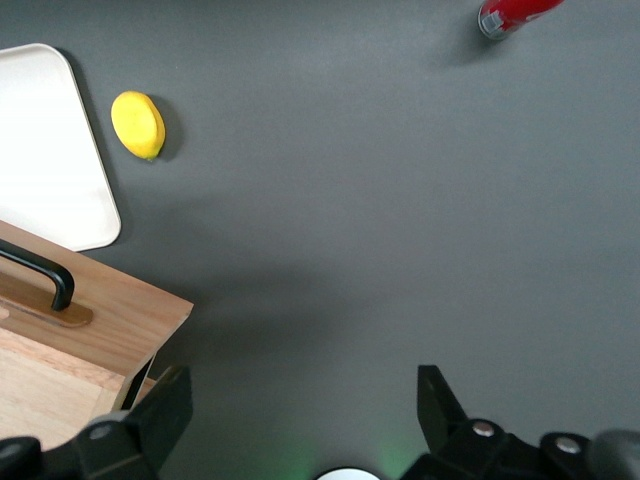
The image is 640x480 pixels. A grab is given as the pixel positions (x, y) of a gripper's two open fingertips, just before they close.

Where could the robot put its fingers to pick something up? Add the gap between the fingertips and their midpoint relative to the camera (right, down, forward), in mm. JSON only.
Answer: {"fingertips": [[129, 153], [165, 102]], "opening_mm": 85, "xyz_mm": [-234, -148, 505]}

